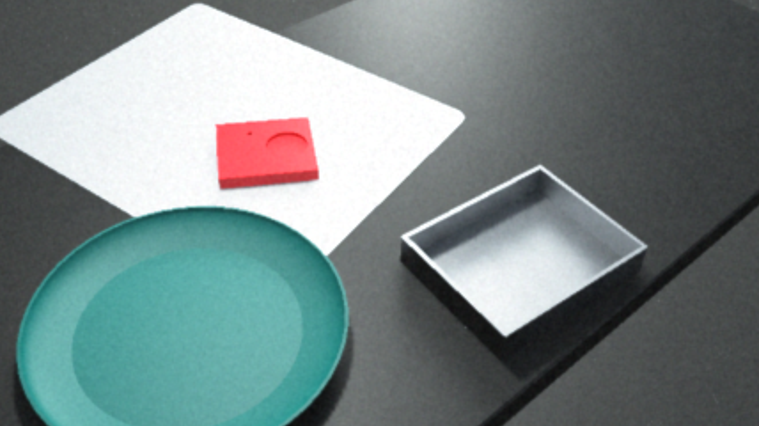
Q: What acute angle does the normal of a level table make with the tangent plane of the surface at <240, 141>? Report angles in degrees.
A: 90°
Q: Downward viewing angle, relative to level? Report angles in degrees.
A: 44°
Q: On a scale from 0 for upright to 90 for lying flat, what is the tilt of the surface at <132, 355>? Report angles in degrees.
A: 90°
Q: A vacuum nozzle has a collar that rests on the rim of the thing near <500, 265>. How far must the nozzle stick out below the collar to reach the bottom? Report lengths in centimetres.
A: 2.7 centimeters
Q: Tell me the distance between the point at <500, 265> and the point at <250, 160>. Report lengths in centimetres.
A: 25.5 centimeters
